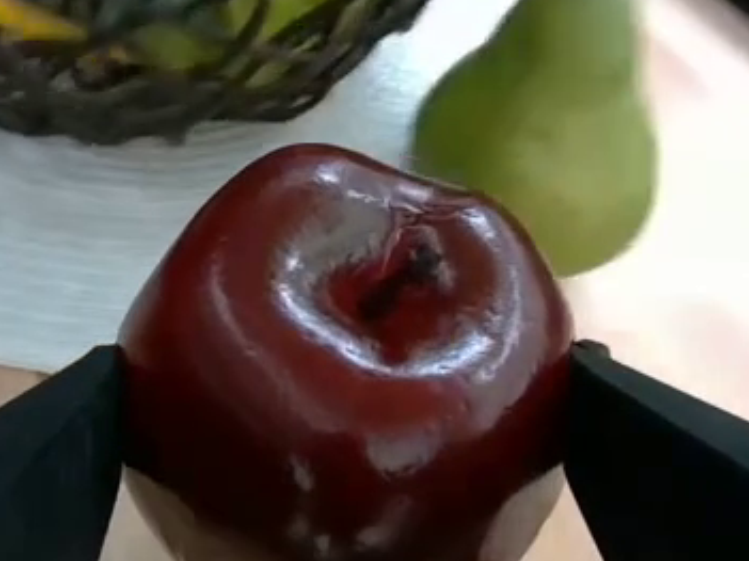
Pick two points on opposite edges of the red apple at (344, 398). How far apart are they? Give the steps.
Actual size ≈ 6.0 cm
Edge pixels: (126, 398), (562, 398)
Apparent size = 562 − 126 = 436 px
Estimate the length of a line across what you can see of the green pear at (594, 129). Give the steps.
Actual size ≈ 6.5 cm
Edge pixels: (491, 34), (657, 187)
Apparent size = √((657 − 491)² + (187 − 34)²) = 226 px
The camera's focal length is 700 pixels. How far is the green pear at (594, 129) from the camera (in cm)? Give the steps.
Distance from the camera = focal length × actual size ÷ apparent size = 700 × 6.5 ÷ 226 = 20.1 cm
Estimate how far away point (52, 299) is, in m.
0.210
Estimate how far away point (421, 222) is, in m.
0.102
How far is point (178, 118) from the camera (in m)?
0.209
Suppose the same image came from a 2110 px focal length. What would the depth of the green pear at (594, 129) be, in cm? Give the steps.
Distance from the camera = focal length × actual size ÷ apparent size = 2110 × 6.5 ÷ 226 = 60.7 cm
